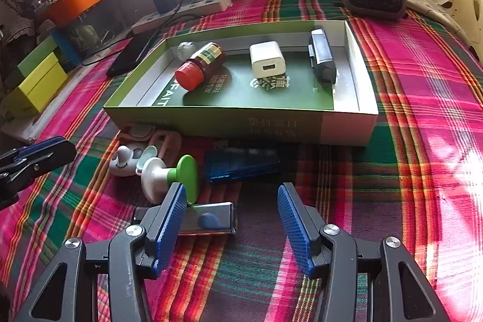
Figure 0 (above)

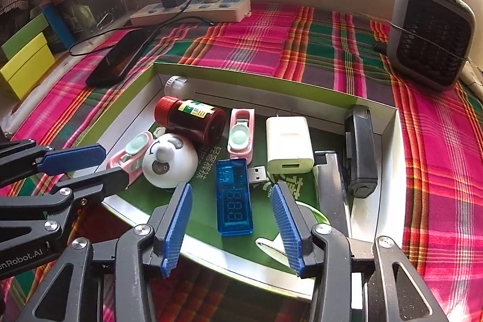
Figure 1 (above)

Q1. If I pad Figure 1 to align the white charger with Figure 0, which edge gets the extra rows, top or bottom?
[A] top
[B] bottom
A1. [B]

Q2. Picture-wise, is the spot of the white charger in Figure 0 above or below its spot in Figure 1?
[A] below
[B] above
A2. [B]

